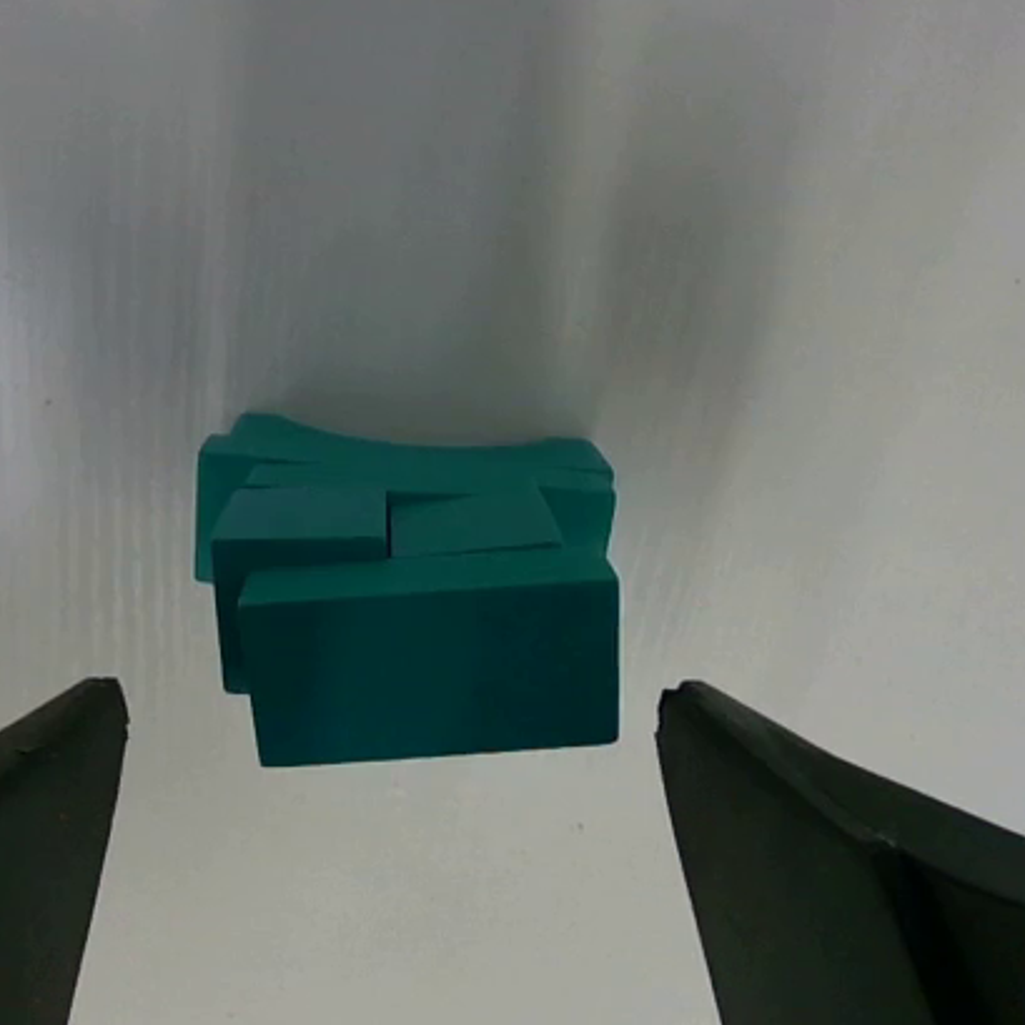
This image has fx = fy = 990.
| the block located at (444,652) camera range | 13 cm |
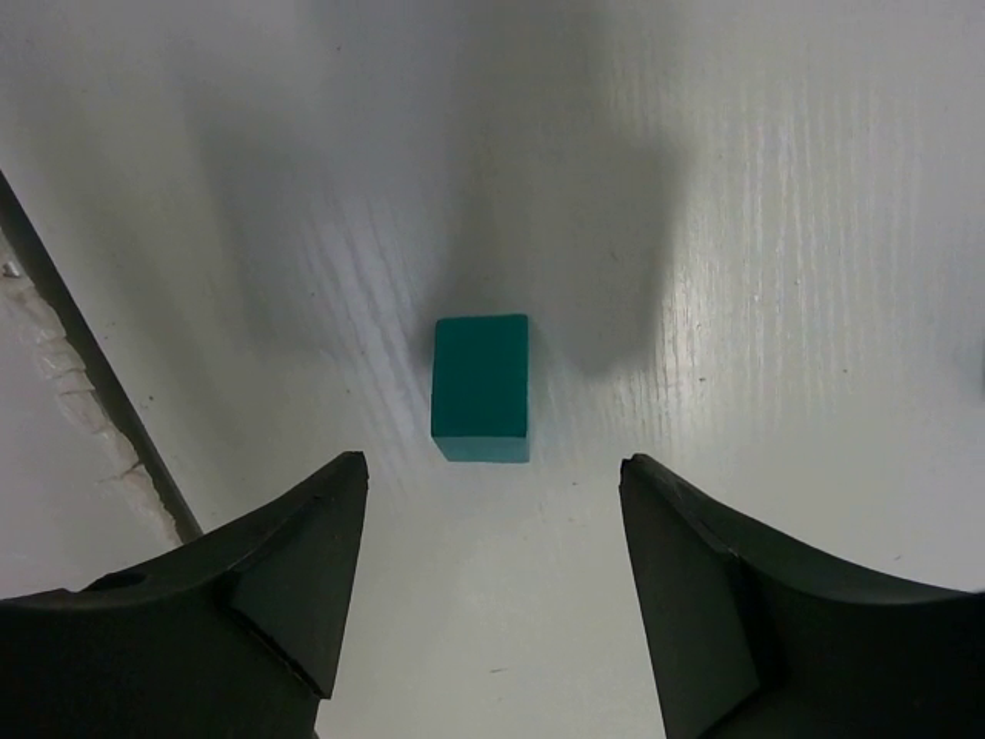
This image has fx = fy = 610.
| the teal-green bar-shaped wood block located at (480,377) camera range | 16 cm |
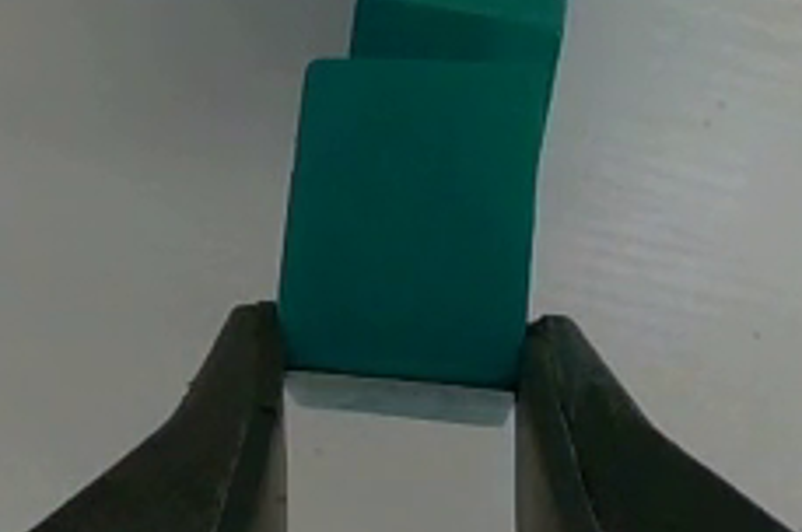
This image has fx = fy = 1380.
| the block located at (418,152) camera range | 15 cm |
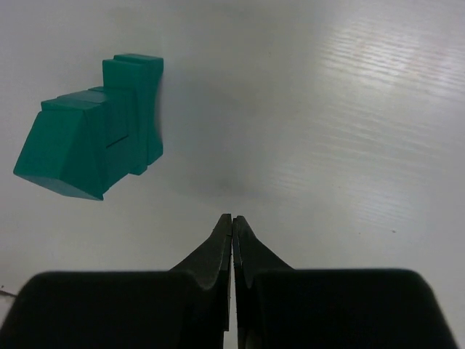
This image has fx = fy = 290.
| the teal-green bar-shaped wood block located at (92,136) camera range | 14 cm |
